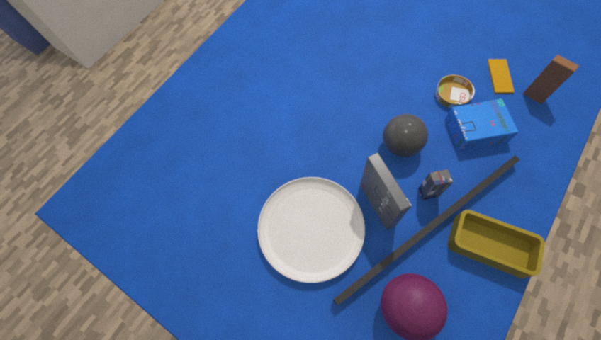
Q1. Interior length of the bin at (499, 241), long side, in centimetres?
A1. 8.4 centimeters

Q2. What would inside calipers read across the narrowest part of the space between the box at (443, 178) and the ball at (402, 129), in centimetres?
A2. 3.7 centimeters

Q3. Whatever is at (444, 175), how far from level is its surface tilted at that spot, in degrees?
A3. 0 degrees

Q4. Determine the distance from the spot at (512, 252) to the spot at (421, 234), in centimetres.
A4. 10.8 centimeters

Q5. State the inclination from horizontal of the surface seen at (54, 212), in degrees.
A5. 0 degrees

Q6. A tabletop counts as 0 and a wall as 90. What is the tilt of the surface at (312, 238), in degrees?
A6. 0 degrees

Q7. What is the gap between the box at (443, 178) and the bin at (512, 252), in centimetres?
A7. 3.1 centimeters

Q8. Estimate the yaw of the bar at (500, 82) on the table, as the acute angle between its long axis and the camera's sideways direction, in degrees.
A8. 87 degrees

